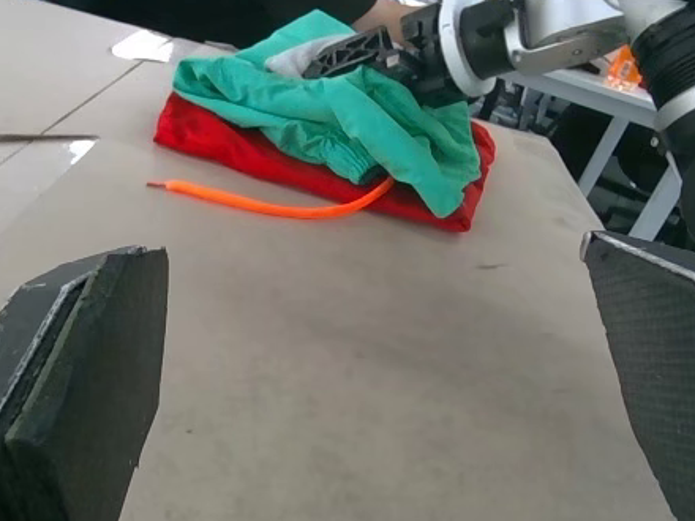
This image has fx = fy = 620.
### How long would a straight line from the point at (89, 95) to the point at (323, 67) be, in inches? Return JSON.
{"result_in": 7.4}

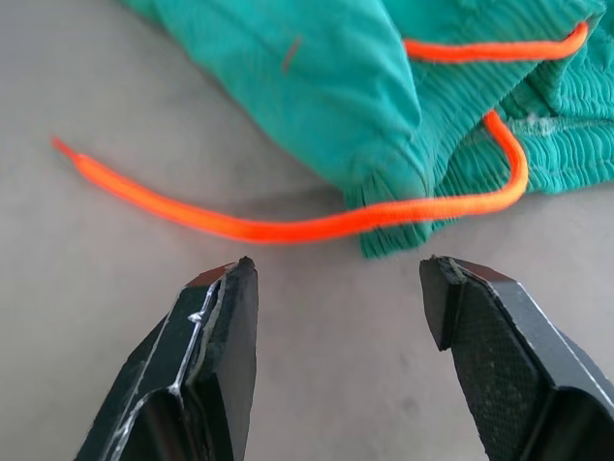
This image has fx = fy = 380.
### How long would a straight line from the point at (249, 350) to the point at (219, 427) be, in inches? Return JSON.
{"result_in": 1.1}

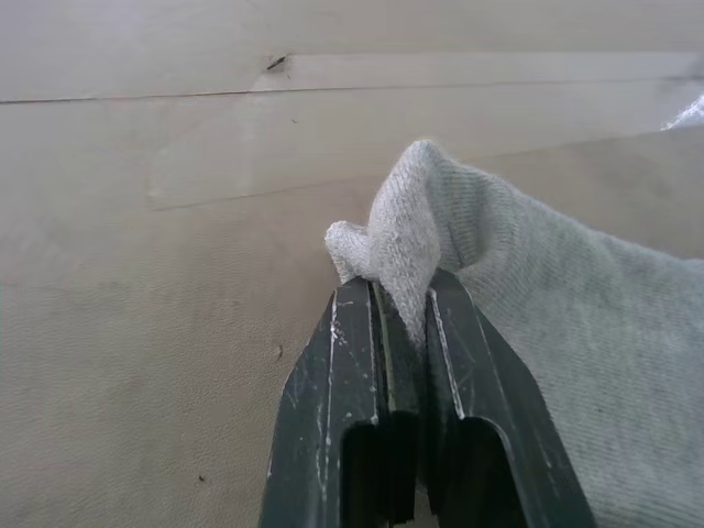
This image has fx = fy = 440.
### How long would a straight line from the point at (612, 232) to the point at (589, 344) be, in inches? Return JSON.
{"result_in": 2.1}

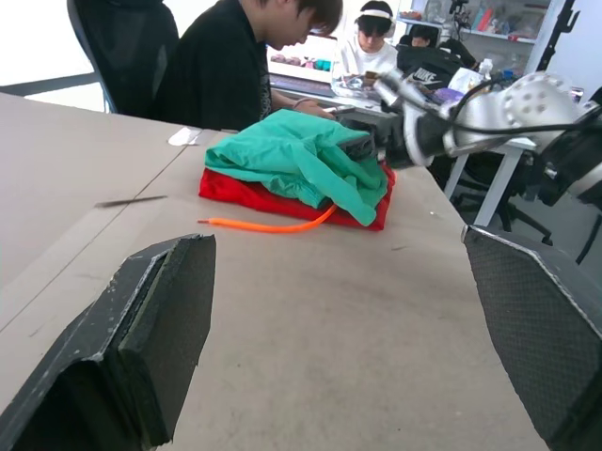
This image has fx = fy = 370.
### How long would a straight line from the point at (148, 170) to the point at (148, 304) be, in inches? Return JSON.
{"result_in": 18.1}

